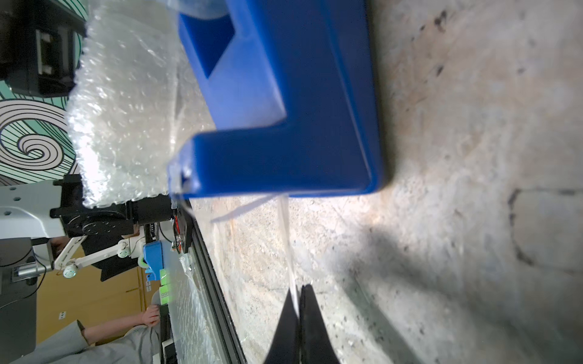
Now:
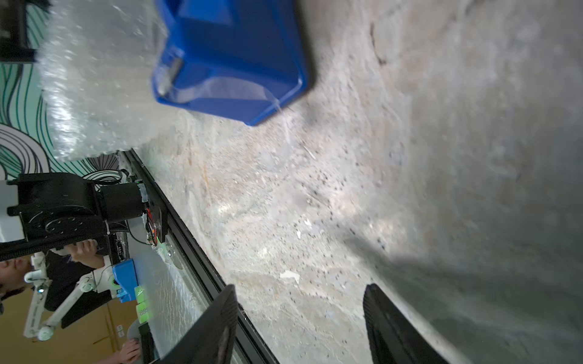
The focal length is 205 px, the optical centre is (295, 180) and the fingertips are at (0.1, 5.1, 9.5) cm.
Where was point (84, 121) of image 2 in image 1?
[112, 173]
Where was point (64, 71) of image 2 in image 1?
[92, 126]
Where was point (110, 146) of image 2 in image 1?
[137, 195]
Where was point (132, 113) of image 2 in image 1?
[162, 161]
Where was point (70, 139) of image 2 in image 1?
[97, 188]
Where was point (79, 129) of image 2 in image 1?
[106, 180]
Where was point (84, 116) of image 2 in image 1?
[112, 168]
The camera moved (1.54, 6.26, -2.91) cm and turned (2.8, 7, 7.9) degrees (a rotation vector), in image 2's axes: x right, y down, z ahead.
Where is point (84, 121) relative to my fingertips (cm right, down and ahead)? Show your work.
In image 1: (112, 173)
Lens distortion: small
Without the rotation = (112, 173) rotated by (-2.8, -7, -7.9) degrees = (62, 213)
Shift in y = 213 - 121 = 92 px
Pixels from centre = 213 - 180 = 33 px
Depth = (focal length × move down - pixels from centre × move ahead) / shift = (205 × 6.26 - 33 × (-2.91)) / 92 = (1283.3 - (-96.03)) / 92 = 1379.33 / 92 = 15.0 cm
Right of the camera ≈ -15.5 cm
Down from the camera ≈ -4.0 cm
From the fingertips = (right, down, depth) - fingertips = (-15.5, -4.0, 15.0) - (0.1, 5.1, 9.5) = (-15.6, -9.1, 5.5) cm
Between the fingers? no
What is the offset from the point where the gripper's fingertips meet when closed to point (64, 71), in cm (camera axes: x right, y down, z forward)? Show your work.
In image 1: (92, 126)
Lens distortion: small
Without the rotation = (92, 126) rotated by (-2.8, -7, -7.9) degrees = (32, 163)
Shift in y = 163 - 71 = 92 px
Pixels from centre = 163 - 180 = -17 px
Depth = (focal length × move down - pixels from centre × move ahead) / shift = (205 × 6.26 - (-17) × (-2.91)) / 92 = (1283.3 - 49.47) / 92 = 1233.83 / 92 = 13.4 cm
Right of the camera ≈ -15.2 cm
Down from the camera ≈ -6.7 cm
From the fingertips = (right, down, depth) - fingertips = (-15.2, -6.7, 13.4) - (0.1, 5.1, 9.5) = (-15.3, -11.8, 3.9) cm
Between the fingers? no
